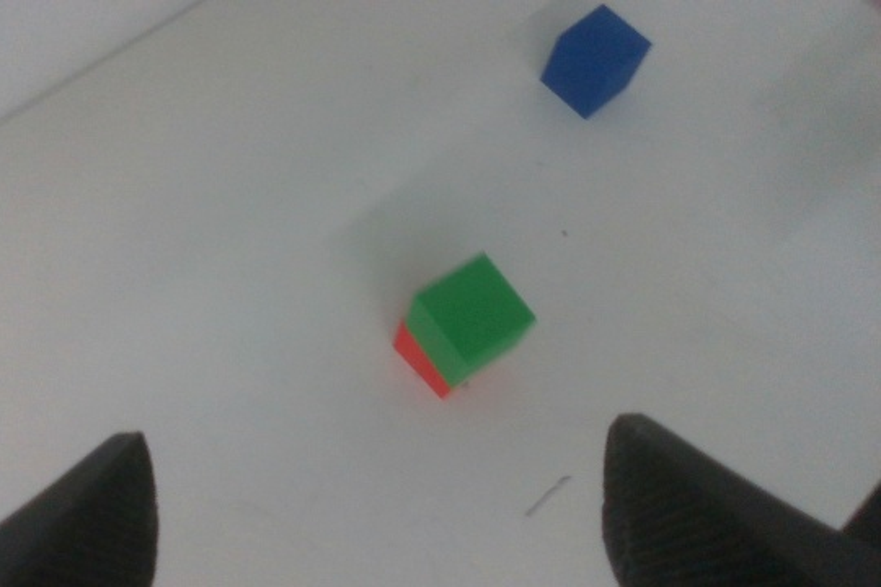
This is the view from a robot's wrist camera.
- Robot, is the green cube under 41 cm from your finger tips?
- Yes.
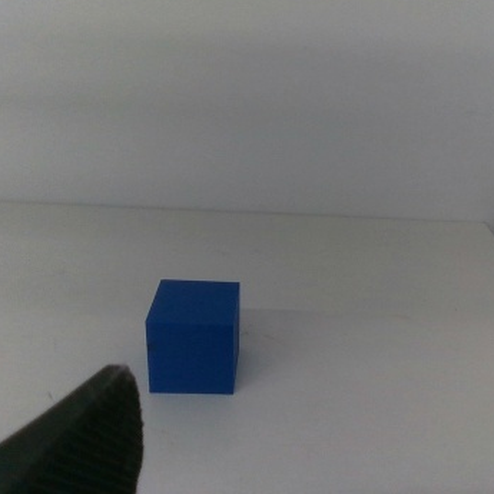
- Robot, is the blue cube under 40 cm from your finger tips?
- Yes.
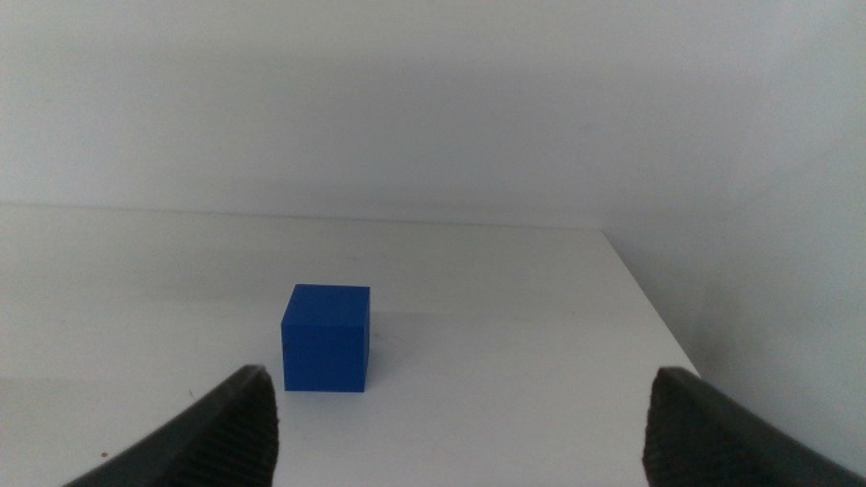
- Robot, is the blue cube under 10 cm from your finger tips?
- No.
